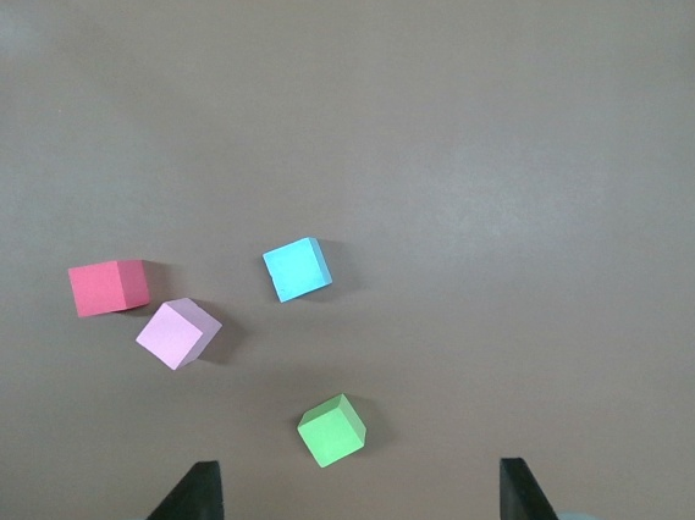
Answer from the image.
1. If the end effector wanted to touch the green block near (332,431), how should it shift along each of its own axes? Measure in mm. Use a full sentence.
The TCP reaches the green block near (332,431) after a tool-frame translation of 59 millimetres left, 154 millimetres down and 394 millimetres forward.
